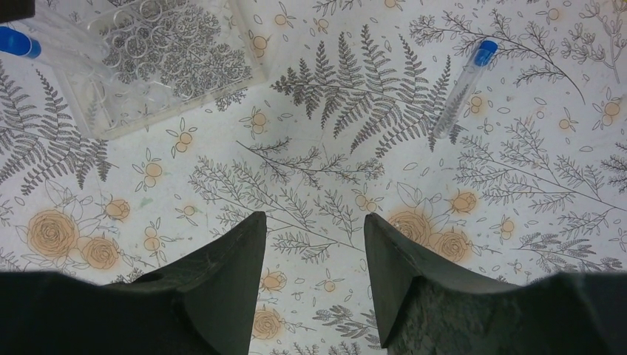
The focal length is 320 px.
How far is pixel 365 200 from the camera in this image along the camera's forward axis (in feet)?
0.87

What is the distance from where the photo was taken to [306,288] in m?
0.27

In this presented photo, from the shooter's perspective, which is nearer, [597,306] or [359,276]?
[597,306]

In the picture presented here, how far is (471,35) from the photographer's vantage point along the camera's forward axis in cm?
25.7

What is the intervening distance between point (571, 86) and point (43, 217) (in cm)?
44.8

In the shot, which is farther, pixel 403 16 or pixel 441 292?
pixel 403 16

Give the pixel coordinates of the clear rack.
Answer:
(170, 59)

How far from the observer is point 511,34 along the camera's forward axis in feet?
0.85

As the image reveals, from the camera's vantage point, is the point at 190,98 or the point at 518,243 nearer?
the point at 190,98

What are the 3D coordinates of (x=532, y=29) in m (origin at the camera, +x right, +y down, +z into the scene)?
(0.177, -0.124, 0.258)

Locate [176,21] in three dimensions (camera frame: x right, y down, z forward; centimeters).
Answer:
(-11.0, -12.5, 24.8)

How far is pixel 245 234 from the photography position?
0.11 metres

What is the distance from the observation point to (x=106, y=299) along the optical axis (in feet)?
0.14

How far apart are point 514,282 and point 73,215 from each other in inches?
14.78

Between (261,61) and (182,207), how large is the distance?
134 millimetres

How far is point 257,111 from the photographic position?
10.08 inches

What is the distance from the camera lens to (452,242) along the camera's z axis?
0.889ft

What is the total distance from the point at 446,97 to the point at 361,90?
7.1 centimetres
